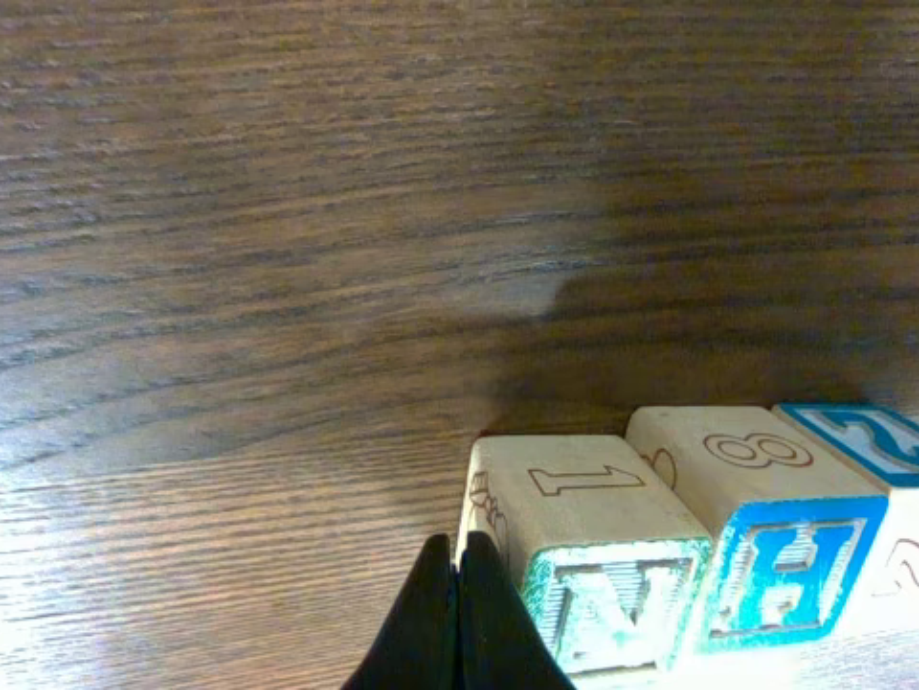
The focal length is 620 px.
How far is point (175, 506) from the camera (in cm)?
10.3
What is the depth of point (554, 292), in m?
0.105
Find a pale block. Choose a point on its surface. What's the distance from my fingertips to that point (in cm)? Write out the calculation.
Where the fingertips would meet: at (458, 567), depth ≈ 9.5 cm
Pale block: at (602, 539), depth ≈ 8.8 cm
Ahead = object depth - fingertip depth = 8.8 - 9.5 = -0.7 cm
Right of the fingertips ≈ 2.0 cm
Down from the fingertips ≈ -0.6 cm
Straight-line distance = √(ahead² + right² + down²) = √((-0.7)² + 2.0² + (-0.6)²) = 2.2 cm
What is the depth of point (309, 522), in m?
0.110
